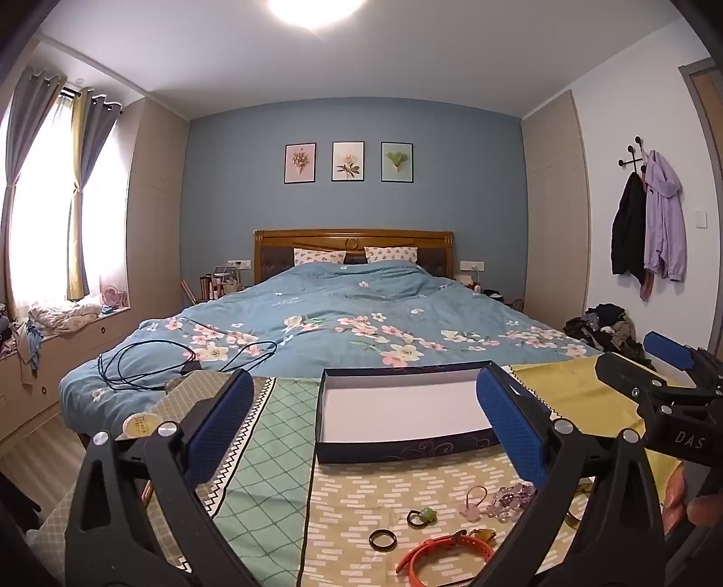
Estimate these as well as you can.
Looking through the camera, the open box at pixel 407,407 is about 0.4m away.
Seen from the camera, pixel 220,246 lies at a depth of 2.5m.
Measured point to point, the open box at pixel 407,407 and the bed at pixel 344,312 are 0.7m apart.
